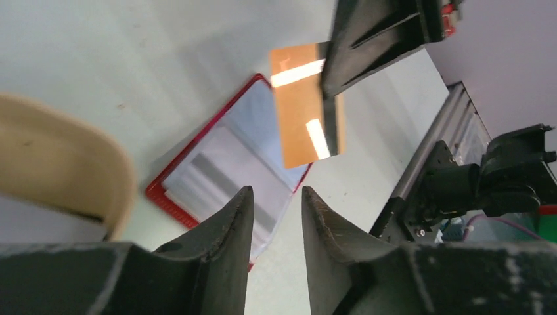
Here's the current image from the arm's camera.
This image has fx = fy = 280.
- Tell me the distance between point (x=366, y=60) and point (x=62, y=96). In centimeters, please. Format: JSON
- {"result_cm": 20.7}
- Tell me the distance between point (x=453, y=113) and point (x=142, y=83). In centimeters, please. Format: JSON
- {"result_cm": 54.2}
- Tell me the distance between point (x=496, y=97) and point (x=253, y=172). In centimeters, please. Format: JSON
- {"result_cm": 59.5}
